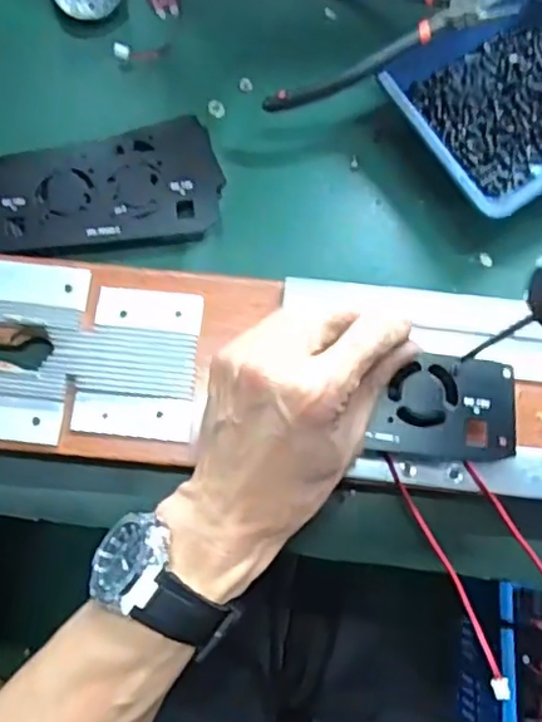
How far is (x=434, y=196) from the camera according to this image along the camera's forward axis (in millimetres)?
457

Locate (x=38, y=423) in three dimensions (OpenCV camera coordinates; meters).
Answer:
(-0.128, 0.035, 0.397)

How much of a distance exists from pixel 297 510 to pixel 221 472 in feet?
0.131

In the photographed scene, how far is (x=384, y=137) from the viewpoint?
1.536 feet

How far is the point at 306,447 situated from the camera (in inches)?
12.60

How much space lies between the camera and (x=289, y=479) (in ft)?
1.075

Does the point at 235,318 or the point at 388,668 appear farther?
the point at 388,668

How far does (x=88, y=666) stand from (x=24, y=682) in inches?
1.33

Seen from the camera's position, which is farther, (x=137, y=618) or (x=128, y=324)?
(x=128, y=324)

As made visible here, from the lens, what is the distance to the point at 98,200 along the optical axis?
0.443 meters

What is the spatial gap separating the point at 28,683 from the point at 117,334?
184 mm

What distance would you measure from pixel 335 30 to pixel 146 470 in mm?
315

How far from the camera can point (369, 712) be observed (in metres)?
0.506

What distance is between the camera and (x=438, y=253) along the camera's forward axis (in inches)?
17.77

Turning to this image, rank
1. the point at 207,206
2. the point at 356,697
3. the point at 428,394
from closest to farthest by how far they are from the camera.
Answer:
the point at 428,394
the point at 207,206
the point at 356,697

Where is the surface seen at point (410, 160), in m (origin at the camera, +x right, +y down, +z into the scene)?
(0.088, -0.127, 0.463)

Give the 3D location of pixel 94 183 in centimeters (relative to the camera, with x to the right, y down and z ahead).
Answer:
(-10.8, -10.9, 44.6)

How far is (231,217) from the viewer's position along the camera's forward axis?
1.481ft

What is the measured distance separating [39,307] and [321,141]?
0.674 feet

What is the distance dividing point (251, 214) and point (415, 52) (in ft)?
0.471

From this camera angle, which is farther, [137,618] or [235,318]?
[235,318]

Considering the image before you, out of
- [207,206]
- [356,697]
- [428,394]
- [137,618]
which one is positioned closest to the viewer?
[137,618]

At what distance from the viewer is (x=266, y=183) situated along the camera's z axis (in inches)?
18.05
